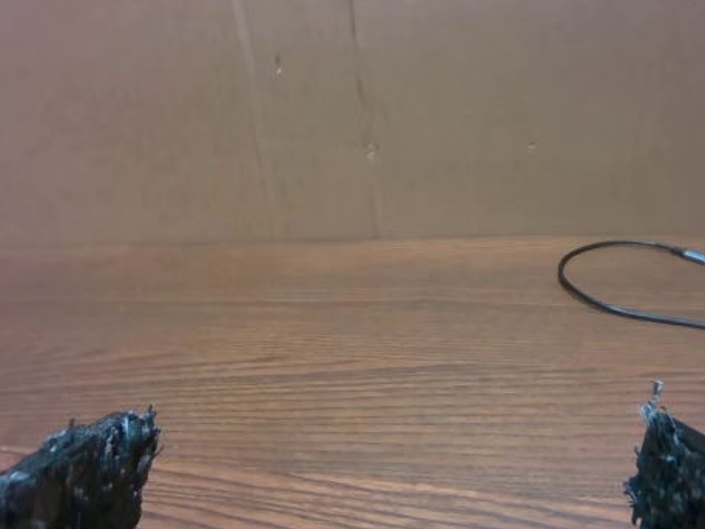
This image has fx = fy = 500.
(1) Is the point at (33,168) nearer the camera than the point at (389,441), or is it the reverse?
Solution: The point at (389,441).
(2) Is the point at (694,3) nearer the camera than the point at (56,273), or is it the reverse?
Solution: The point at (694,3).
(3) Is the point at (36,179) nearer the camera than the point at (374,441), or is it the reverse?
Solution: The point at (374,441).
